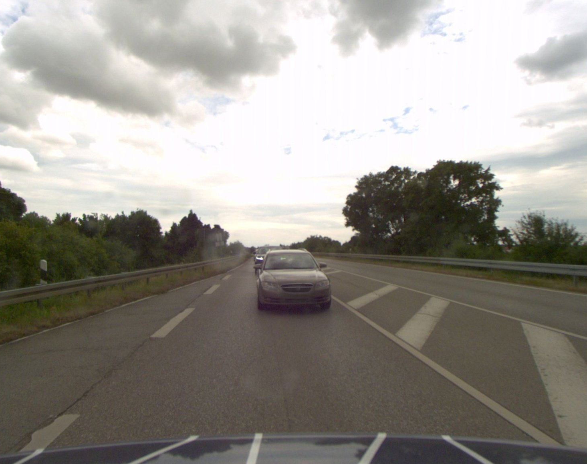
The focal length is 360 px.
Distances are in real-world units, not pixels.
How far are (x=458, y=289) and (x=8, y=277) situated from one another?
783 inches

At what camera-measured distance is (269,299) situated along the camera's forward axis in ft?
26.1

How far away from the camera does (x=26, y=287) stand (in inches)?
698

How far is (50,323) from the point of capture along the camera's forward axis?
23.1 feet

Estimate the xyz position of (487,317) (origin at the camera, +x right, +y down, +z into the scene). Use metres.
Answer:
(4.08, 1.85, 8.14)

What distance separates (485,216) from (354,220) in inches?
535

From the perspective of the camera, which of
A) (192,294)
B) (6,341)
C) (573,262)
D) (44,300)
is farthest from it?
(573,262)

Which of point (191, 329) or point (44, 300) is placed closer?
point (191, 329)

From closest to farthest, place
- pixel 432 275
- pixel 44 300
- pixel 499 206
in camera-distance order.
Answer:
pixel 44 300
pixel 432 275
pixel 499 206

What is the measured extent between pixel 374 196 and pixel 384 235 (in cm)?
412

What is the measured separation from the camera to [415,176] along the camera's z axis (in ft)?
113

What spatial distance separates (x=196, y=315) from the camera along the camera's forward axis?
865cm

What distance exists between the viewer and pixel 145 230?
52.8 m

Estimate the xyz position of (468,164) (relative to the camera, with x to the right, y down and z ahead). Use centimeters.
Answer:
(1345, -517, 3031)

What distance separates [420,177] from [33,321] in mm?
37138

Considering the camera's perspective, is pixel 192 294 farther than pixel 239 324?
Yes

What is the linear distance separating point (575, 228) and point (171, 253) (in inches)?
2235

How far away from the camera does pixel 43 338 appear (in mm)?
6469

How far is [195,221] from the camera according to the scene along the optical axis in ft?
169

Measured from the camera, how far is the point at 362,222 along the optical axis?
40.2 metres

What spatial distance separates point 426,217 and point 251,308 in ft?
80.2

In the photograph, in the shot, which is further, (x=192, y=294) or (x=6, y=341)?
(x=192, y=294)

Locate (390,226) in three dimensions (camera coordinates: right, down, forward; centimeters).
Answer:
(1110, -57, 4439)
